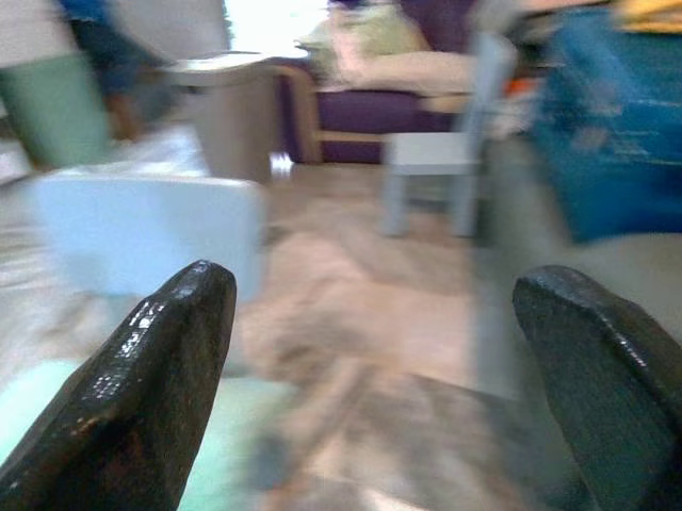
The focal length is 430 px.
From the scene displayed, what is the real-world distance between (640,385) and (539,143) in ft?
3.29

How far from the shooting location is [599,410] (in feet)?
0.24

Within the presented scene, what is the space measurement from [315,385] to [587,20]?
3.082ft

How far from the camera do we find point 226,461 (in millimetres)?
498

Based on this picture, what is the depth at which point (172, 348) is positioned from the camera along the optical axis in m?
0.07

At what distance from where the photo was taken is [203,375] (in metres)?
0.08

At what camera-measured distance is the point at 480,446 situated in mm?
864

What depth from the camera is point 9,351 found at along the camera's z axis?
111.8 cm

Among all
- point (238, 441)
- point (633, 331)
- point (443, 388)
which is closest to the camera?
point (633, 331)

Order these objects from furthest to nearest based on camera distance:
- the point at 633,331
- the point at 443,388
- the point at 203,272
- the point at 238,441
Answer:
1. the point at 443,388
2. the point at 238,441
3. the point at 203,272
4. the point at 633,331

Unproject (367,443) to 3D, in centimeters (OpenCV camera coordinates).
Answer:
(4.8, 39.2, 88.1)

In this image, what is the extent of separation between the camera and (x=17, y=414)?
570mm

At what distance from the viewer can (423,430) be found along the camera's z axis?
2.936 ft

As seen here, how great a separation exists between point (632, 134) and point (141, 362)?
2.125 feet

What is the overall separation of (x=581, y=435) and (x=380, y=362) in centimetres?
98.3

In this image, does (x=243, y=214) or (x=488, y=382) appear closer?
(x=243, y=214)

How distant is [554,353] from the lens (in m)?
0.09

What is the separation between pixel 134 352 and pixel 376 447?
0.90 meters

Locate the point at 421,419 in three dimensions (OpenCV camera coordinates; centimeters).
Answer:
(16.5, 35.6, 91.1)

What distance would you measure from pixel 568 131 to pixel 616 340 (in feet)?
2.78

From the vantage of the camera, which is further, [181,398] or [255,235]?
[255,235]

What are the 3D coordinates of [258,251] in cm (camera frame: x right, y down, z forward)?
(-11.2, -0.1, 56.4)

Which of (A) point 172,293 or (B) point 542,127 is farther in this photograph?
(B) point 542,127
